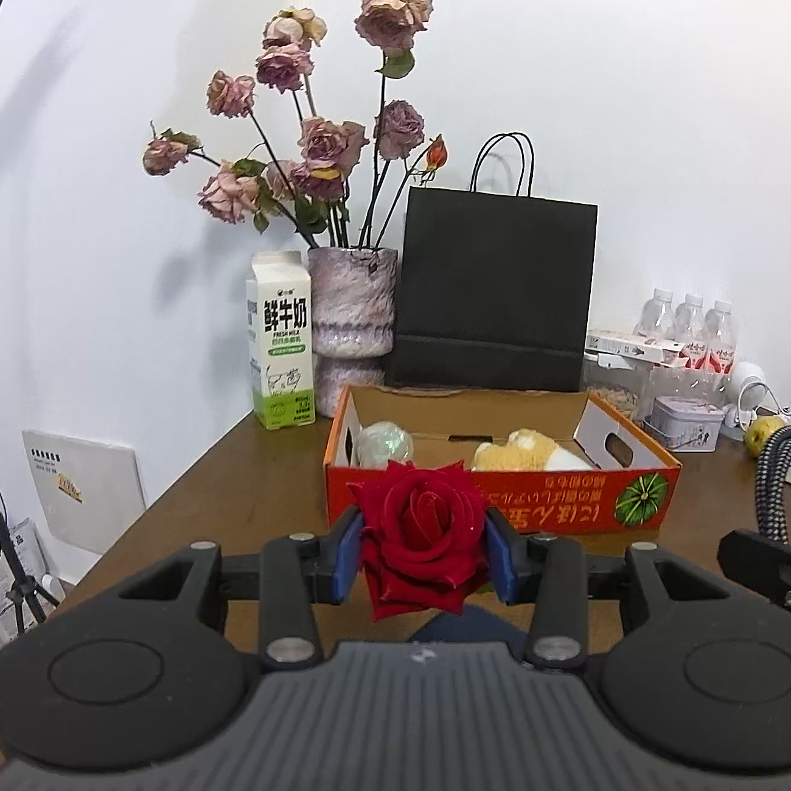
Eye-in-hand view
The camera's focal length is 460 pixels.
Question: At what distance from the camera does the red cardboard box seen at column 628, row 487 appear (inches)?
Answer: roughly 14.8 inches

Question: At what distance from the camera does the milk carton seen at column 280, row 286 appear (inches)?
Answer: roughly 21.0 inches

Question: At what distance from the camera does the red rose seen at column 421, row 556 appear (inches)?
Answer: roughly 5.0 inches

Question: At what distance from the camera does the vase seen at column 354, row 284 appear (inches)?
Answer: roughly 22.1 inches

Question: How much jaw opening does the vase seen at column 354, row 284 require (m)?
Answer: roughly 0.110 metres

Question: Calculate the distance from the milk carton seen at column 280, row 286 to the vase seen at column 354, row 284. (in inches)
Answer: roughly 3.7 inches

